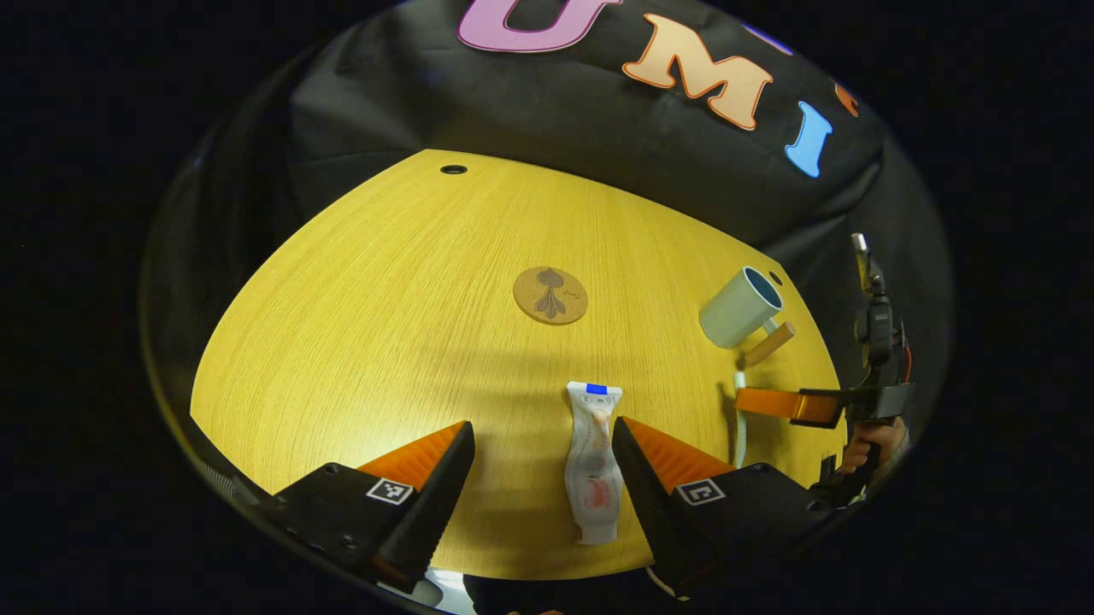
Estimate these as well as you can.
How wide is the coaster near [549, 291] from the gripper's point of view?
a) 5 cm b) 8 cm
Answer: b)
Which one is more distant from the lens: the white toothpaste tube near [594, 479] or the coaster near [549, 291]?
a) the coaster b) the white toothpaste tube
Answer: a)
